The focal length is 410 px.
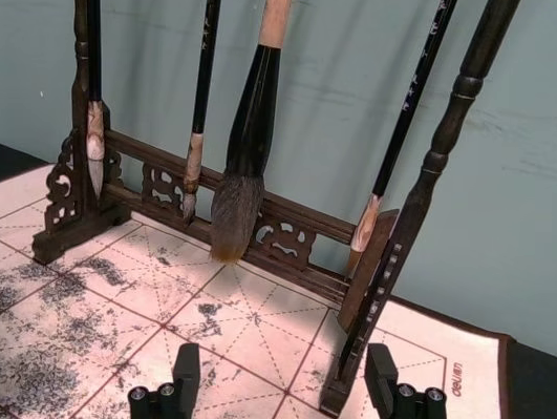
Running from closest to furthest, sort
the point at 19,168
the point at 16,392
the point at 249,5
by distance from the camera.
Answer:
the point at 16,392 → the point at 249,5 → the point at 19,168

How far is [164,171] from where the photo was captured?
0.989 feet

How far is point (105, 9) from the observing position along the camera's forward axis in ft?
1.26

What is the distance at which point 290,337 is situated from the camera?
31.0 centimetres

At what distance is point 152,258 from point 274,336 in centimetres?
12.9

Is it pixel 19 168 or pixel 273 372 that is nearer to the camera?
pixel 273 372

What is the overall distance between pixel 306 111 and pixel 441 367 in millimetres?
232

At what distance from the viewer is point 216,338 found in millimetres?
294

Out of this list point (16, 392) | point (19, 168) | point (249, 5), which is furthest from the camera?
point (19, 168)

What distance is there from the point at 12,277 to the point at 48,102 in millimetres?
229

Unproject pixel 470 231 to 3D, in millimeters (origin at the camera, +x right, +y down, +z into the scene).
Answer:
(161, 19, 352)

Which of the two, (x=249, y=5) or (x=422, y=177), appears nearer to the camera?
(x=422, y=177)

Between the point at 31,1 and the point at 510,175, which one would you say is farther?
the point at 31,1

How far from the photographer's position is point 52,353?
0.26 m

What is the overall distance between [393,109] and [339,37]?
7.1 centimetres

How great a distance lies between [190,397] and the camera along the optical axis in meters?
0.14

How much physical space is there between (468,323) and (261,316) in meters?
0.19

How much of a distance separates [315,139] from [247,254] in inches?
5.15

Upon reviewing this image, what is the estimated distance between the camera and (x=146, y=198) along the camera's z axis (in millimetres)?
321

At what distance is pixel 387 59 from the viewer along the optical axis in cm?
32.3

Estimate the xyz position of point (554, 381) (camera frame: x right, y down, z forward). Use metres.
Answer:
(0.216, 0.135, 0.324)

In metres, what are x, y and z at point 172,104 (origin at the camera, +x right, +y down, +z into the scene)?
(-0.103, -0.101, 0.400)

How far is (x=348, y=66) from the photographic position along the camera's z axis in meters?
0.33
